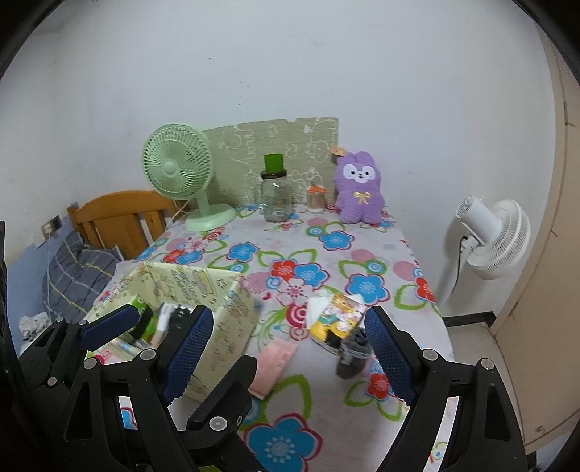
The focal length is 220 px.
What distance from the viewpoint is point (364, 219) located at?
0.574m

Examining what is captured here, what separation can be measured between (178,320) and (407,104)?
0.780 meters

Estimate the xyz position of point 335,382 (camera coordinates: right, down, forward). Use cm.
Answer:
(5.9, 16.6, 23.8)

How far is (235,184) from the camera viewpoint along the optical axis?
28.81 inches

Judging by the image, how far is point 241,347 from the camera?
0.895 ft

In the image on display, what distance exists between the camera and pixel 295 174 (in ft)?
2.257

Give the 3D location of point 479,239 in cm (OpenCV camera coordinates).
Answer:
(60.7, -3.1, 51.8)

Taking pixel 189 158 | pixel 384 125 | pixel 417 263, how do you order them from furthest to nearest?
pixel 384 125 → pixel 189 158 → pixel 417 263

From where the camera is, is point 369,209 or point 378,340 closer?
point 378,340

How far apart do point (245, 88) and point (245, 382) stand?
28.68 inches

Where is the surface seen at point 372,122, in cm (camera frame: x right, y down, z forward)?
(25.2, -37.9, 56.1)

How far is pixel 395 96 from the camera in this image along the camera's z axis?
0.497 meters

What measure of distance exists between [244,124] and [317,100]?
23.7 cm

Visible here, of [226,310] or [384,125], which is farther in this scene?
[384,125]

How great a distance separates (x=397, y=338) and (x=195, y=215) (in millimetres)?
709

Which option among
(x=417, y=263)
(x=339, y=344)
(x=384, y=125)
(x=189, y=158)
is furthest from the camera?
(x=384, y=125)

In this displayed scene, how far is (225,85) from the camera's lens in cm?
54.6

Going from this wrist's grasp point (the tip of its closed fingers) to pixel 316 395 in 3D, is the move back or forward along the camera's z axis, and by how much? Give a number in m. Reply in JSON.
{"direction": "forward", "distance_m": 0.095}

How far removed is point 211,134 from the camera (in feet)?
2.105

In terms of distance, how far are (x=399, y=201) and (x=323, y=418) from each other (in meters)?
0.682

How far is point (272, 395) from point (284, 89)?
0.722 m

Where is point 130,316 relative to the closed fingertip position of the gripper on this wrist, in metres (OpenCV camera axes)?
(-0.121, 0.015, 0.004)

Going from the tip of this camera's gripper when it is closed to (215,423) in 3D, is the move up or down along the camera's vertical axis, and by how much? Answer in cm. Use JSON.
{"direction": "down", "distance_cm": 2.5}

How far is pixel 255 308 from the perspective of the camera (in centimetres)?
35.9

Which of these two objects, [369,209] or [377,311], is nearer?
[377,311]

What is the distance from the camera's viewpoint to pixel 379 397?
0.686 ft

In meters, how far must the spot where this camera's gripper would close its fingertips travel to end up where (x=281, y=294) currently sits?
0.258
